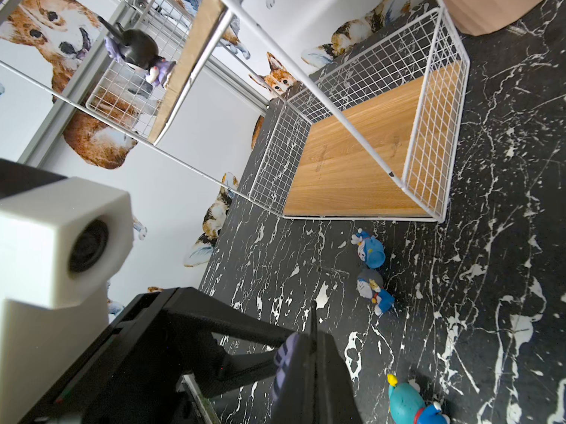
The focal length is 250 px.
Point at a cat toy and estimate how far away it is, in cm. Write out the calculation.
Position in the image: (132, 47)
Edges: (125, 62), (144, 32)
Apparent size = sqrt((144 - 125)^2 + (62 - 32)^2) = 36 px
Physical size ≈ 3.3 cm
Depth = focal length * physical size / apparent size = 250 * 3.3 / 36 = 22.9 cm
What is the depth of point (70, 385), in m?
0.087
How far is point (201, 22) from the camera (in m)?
0.141
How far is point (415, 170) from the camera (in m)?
0.294
